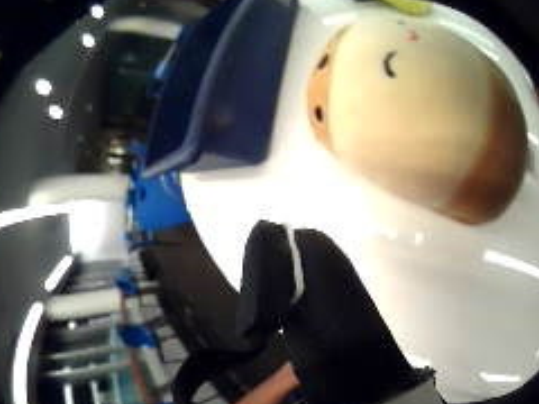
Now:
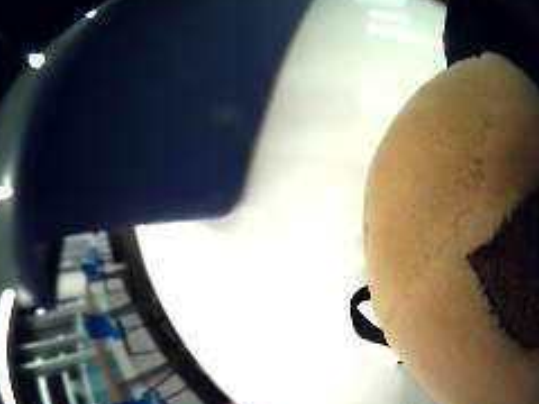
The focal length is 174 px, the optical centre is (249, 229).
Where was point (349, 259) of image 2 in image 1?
[320, 165]
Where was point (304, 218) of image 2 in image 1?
[294, 154]
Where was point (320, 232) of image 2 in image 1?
[303, 157]
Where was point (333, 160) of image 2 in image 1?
[303, 122]
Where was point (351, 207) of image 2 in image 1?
[315, 140]
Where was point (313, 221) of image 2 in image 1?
[298, 153]
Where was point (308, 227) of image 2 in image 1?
[297, 157]
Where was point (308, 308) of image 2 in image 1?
[306, 204]
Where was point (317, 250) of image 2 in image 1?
[303, 167]
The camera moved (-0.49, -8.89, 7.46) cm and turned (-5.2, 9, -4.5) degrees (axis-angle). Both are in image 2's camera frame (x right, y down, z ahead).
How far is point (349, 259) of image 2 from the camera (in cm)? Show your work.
In image 1: (320, 165)
Lens distortion: too large to triangulate
Estimated depth ≈ 8.6 cm
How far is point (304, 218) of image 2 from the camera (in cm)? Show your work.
In image 1: (294, 154)
Lens distortion: too large to triangulate
Estimated depth ≈ 10.0 cm
